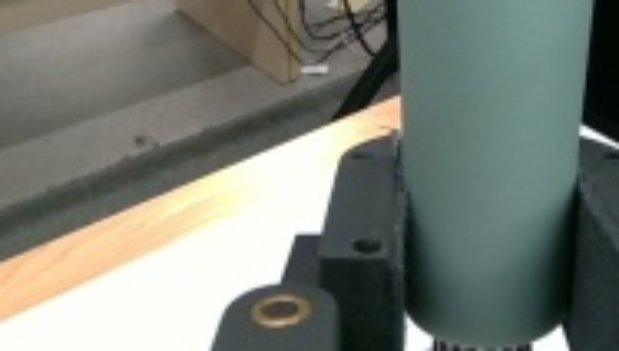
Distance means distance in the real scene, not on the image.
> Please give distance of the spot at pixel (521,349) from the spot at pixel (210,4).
203.8 cm.
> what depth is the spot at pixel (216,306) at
47.4 cm.
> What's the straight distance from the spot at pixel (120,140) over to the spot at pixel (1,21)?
38.8 cm.
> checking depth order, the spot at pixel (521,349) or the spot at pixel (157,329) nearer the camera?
The spot at pixel (521,349).
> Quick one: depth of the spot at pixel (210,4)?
204.4 cm.
